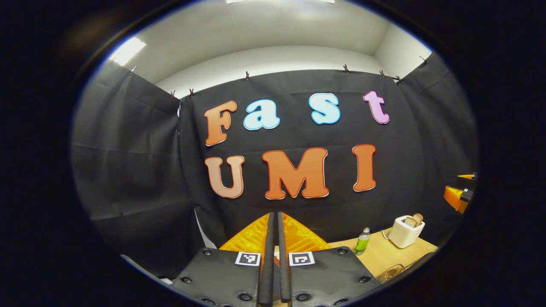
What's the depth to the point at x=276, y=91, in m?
0.63 meters
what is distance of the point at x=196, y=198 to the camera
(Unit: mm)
705 millimeters
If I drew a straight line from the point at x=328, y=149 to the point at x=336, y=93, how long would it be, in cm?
33 centimeters
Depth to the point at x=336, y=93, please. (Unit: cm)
56 centimeters
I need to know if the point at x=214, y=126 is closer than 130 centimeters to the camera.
Yes
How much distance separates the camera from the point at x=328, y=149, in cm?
56 centimeters
